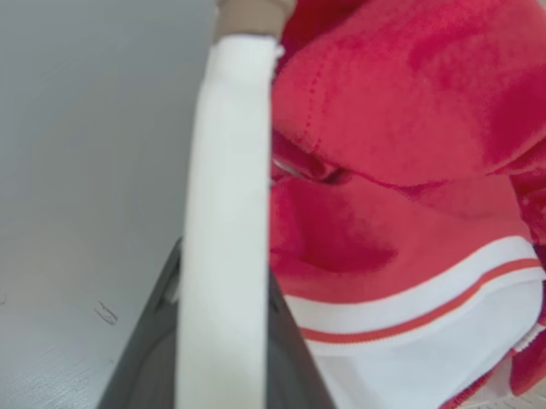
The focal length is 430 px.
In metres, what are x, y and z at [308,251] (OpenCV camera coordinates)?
(0.009, 0.013, 0.120)

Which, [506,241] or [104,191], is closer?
[506,241]

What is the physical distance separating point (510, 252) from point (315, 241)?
64 mm

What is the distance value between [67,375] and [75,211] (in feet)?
0.48

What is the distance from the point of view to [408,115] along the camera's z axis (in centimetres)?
11.6

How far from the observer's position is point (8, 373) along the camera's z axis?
0.33 m

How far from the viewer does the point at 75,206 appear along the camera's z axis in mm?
352

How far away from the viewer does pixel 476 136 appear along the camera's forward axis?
0.12 metres

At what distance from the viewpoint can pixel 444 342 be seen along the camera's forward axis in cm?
12.6

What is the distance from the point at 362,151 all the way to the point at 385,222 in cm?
1.9

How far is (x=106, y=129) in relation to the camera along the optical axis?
0.36 metres

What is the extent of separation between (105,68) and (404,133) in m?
0.32

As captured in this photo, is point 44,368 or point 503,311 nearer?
point 503,311

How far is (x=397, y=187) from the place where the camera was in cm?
12.2

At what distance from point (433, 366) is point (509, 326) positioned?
0.04m

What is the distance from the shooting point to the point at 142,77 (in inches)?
14.54

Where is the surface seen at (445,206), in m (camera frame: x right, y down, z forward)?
(0.049, 0.001, 0.133)

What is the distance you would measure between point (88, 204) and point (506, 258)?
0.32 metres

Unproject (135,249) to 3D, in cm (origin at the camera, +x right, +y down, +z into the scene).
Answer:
(-12.2, 3.9, 37.0)

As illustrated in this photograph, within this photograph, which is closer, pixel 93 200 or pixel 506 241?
pixel 506 241

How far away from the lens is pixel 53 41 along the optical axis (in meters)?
0.34
